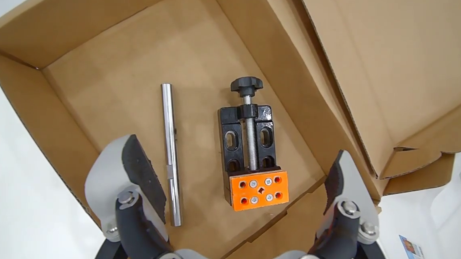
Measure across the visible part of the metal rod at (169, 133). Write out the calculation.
Actual span ≈ 15.7 cm
Edge pixels: (166, 83), (177, 226)
Span in pixels = √((177 − 166)² + (226 − 83)²) = 143 px
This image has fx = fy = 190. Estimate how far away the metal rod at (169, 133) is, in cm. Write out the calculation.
Distance = focal length × actual span ÷ span in pixels = 190 × 15.7 ÷ 143 = 20.9 cm
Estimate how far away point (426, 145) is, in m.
0.201
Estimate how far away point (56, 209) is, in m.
0.191
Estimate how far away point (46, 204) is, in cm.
18.9
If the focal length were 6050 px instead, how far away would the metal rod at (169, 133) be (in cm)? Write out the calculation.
Distance = focal length × actual span ÷ span in pixels = 6050 × 15.7 ÷ 143 = 664.2 cm
